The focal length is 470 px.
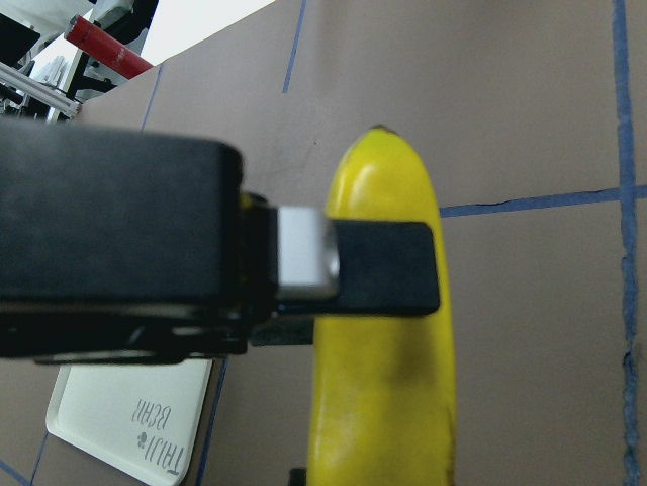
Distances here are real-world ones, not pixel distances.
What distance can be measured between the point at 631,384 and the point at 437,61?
0.35 metres

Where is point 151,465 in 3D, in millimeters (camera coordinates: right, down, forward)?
(-209, 269, 562)

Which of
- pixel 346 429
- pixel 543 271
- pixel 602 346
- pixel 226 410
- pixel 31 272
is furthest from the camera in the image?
pixel 226 410

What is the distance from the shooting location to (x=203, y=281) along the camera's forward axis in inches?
2.90

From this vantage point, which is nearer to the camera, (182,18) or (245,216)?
(245,216)

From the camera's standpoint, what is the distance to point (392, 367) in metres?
0.11

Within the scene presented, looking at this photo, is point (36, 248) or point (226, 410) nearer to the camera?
point (36, 248)

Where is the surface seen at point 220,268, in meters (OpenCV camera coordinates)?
(-0.017, 0.004, 0.075)

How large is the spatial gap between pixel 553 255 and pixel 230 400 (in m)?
0.36

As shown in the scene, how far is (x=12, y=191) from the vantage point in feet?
0.22

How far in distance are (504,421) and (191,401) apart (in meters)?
0.36

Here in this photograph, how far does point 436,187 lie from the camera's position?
440 millimetres

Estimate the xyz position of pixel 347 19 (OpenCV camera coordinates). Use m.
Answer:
(0.029, -0.290, 0.613)

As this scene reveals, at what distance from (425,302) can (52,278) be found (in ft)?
0.21

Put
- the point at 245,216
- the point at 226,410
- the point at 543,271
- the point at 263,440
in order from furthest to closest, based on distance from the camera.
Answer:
the point at 226,410 > the point at 263,440 > the point at 543,271 > the point at 245,216

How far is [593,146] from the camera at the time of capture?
36.0cm

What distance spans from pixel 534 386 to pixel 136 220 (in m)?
0.33

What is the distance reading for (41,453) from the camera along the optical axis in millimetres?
739

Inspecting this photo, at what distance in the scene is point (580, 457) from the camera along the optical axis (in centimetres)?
30.0

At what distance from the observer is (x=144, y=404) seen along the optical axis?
2.001 feet

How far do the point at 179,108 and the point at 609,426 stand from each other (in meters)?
0.79

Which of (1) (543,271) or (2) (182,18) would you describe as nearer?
(1) (543,271)

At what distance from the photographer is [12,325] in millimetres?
89
